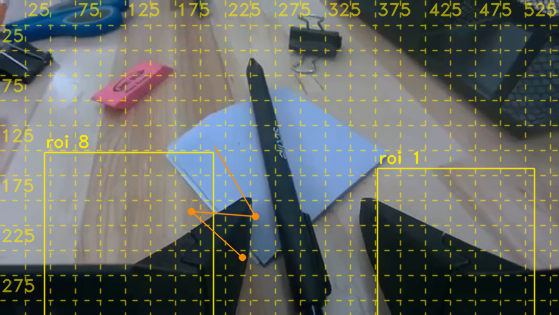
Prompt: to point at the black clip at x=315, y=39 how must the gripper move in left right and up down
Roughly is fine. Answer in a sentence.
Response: The alignment correction needed for the black clip at x=315, y=39 in the tool frame is 1 centimetre right and 6 centimetres up.

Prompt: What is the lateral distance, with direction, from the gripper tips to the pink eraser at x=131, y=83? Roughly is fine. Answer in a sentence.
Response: Relative to the jaws, the side-to-side position of the pink eraser at x=131, y=83 is 10 centimetres left.

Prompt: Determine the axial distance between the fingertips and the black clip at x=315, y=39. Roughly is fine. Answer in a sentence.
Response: The approach-axis offset between the TCP and the black clip at x=315, y=39 is 11 centimetres.

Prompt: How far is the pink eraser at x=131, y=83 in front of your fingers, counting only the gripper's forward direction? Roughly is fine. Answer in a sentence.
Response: Along where the gripper points, the separation between its tips and the pink eraser at x=131, y=83 is 9 centimetres.

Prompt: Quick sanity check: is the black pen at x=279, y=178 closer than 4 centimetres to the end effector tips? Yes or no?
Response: Yes

